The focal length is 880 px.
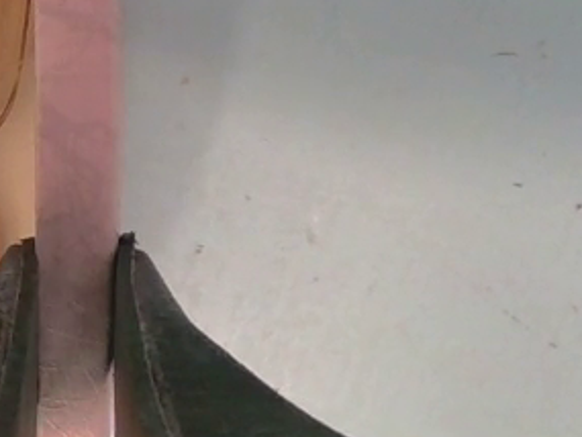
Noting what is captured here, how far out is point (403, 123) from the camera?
0.687 ft

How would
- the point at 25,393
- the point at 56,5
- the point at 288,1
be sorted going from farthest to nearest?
1. the point at 288,1
2. the point at 56,5
3. the point at 25,393

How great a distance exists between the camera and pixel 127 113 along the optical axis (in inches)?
7.85

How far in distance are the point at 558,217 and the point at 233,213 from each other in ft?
0.245

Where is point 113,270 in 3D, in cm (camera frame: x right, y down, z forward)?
(-2.7, 0.8, 13.3)

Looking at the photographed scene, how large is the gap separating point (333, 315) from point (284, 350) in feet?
0.048

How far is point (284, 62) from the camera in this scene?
0.201 m

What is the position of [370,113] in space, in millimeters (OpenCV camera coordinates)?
(17, -24, 208)

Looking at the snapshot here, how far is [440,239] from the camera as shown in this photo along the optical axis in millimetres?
220

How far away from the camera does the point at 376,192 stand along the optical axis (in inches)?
8.43

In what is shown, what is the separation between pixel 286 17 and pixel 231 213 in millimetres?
47

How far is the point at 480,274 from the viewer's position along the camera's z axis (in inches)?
8.83

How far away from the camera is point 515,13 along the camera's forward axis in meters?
0.205

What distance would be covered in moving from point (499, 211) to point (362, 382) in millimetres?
53

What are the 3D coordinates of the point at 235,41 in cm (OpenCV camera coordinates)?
(-1.3, -4.0, 19.8)

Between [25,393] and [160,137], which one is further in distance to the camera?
[160,137]

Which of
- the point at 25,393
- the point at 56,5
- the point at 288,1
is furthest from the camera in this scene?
the point at 288,1

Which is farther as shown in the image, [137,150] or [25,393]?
[137,150]

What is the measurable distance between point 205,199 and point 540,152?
0.250 ft

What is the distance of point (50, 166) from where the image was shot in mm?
128

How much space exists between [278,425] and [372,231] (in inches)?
5.47

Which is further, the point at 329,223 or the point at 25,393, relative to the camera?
the point at 329,223

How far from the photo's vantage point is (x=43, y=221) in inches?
5.07
